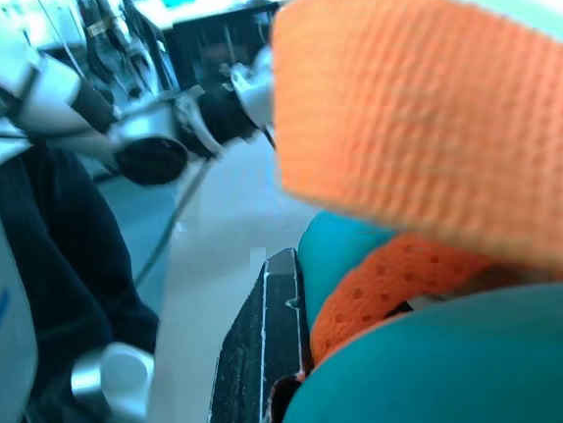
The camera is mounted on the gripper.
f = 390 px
Which of point 277,259 and point 515,124 is at the greater distance from the camera? -> point 277,259
If I'm looking through this camera, how far away is point 358,299, in centimetres? A rough figure will do. Just the number. -> 6
What depth would a depth sensor at the camera report for point 366,256, in centimetres? A rough figure will do. Just the number. -> 6
How much distance separates the camera from point 278,60, in centimetres? A rough figure will do. Just the number. -> 7
